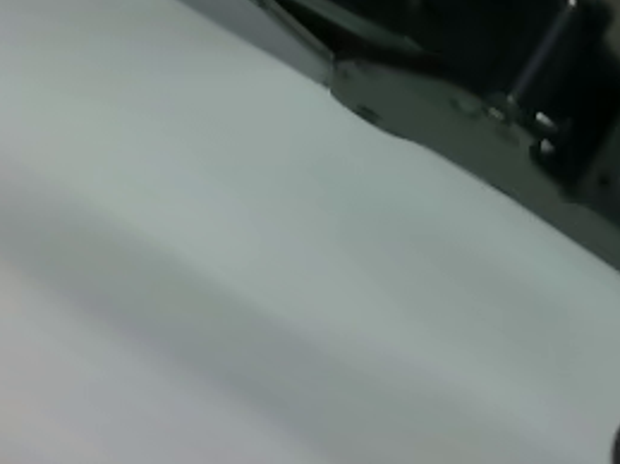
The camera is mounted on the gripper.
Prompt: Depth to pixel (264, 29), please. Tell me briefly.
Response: 67.3 cm or so.

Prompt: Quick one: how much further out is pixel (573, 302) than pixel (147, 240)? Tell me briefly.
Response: 9.2 cm behind.

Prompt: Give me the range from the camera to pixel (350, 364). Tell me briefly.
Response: 48.7 cm.

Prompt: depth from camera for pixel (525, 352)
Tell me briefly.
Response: 54.0 cm, roughly.

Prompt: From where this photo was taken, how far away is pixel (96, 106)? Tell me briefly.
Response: Somewhere near 54.6 cm.

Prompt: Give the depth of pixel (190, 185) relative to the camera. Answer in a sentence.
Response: That's 53.0 cm.

